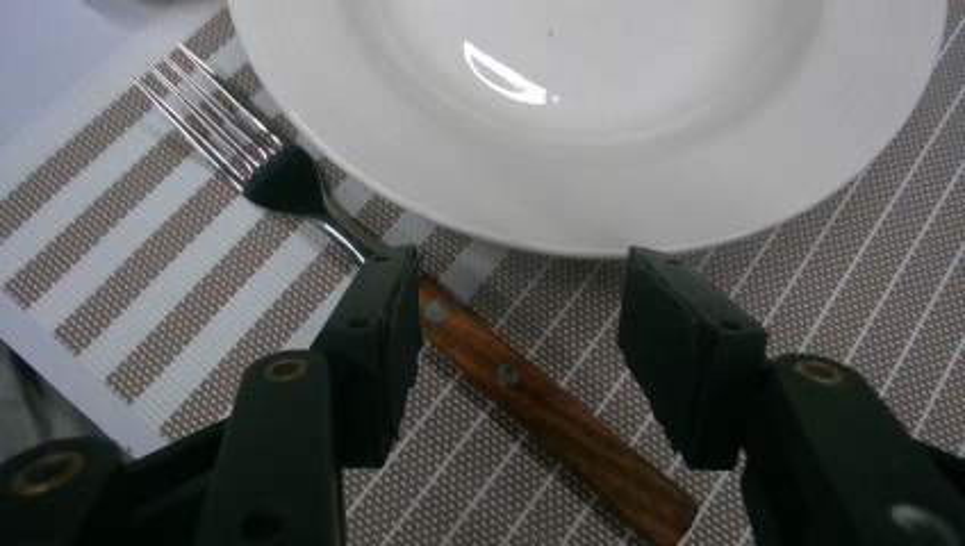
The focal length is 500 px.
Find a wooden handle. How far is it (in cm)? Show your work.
Location: (631, 485)
Edges: (531, 433), (564, 393)
Size in the image = √((564 - 531)² + (433 - 393)²) = 52 px
Physical size ≈ 1.5 cm
Depth = focal length × physical size / size in the image = 500 × 1.5 / 52 = 14.4 cm
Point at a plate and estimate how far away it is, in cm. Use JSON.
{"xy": [581, 128], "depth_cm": 16.2}
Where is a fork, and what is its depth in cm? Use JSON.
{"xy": [262, 162], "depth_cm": 16.1}
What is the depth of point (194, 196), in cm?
15.9
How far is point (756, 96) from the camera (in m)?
0.148
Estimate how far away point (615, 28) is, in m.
0.177
